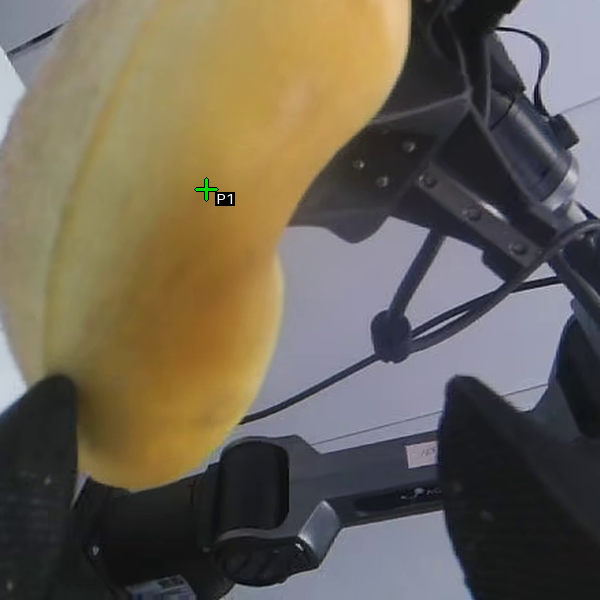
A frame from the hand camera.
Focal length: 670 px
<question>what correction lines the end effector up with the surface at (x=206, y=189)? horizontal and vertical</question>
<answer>The planar move that aligns the end effector with the surface at (x=206, y=189) is 0.8 centimetres to the left and 4.6 centimetres up.</answer>
